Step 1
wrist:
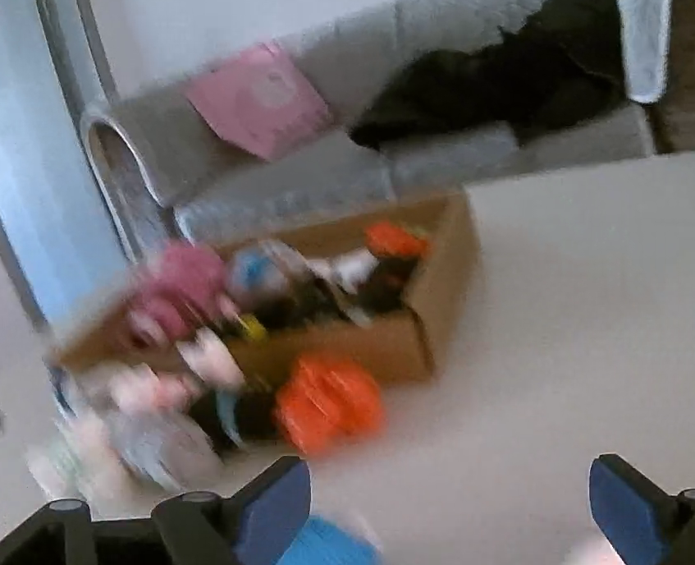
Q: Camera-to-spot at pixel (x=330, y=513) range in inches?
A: approximately 10 inches
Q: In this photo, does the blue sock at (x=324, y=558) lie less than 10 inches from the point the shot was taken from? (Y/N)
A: Y
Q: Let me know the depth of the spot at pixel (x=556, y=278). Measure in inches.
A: approximately 16 inches
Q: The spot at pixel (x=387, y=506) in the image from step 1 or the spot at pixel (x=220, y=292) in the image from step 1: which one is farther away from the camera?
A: the spot at pixel (x=220, y=292) in the image from step 1
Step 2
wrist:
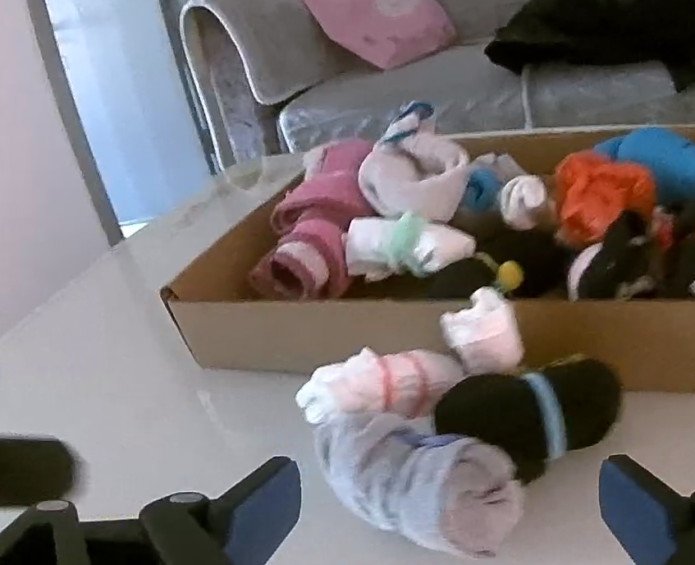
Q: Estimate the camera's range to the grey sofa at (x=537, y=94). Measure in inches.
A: approximately 43 inches
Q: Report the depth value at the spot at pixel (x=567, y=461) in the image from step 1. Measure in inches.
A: approximately 10 inches
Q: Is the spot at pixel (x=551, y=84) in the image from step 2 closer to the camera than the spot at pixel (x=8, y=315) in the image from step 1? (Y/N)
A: Y
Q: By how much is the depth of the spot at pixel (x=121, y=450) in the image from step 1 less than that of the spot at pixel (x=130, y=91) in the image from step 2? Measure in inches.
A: 73 inches
